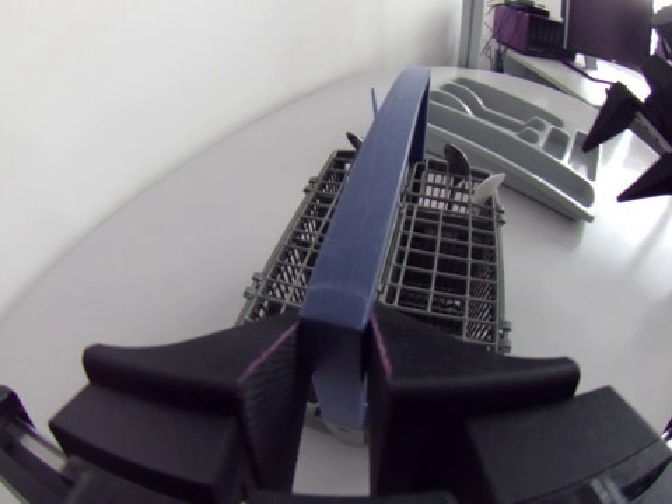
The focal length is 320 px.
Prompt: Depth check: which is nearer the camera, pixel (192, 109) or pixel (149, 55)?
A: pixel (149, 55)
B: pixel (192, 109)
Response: A

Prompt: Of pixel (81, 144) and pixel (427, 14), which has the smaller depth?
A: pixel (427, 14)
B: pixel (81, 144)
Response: B

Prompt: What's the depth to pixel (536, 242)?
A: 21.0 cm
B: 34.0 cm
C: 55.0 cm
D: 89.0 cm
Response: B

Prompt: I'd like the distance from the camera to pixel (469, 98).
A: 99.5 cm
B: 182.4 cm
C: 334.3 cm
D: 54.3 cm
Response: D

